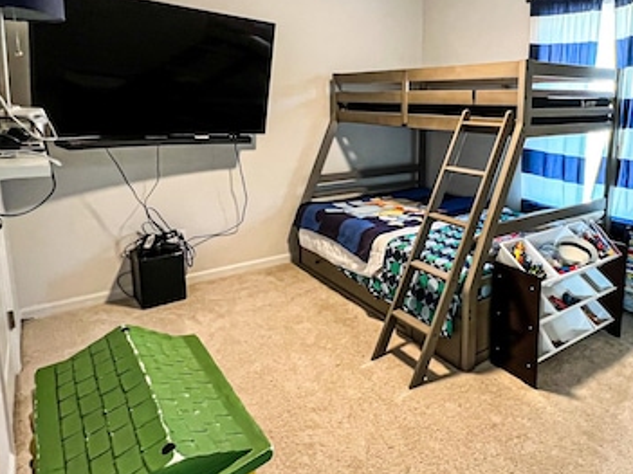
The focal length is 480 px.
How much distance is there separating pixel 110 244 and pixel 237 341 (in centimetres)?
120

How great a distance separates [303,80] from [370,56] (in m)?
0.69

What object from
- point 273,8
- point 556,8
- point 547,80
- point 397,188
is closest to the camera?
point 547,80

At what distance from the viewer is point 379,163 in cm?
432

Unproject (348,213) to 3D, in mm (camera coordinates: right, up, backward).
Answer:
(261, 184, -3504)

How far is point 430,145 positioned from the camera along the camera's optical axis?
434 cm

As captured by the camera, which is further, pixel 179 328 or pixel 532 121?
pixel 179 328

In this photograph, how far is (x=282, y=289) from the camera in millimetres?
3634

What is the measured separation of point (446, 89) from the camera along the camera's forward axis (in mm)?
2924

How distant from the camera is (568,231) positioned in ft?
8.20

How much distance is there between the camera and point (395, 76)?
323 cm

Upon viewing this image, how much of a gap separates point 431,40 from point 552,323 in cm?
280

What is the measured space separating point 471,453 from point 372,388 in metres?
0.59

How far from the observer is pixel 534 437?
1.99 m

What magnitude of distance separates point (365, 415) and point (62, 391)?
4.08ft

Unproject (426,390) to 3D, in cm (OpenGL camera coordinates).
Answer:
(55, -72, -235)

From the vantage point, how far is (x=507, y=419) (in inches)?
82.7

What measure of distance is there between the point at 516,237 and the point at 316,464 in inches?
57.2

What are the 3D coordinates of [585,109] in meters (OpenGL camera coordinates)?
(1.57, 0.74, -2.51)

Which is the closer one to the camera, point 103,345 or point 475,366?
point 103,345

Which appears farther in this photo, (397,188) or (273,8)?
(397,188)

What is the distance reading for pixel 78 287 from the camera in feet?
11.6

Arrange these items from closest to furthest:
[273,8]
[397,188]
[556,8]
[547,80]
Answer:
[547,80] < [556,8] < [273,8] < [397,188]
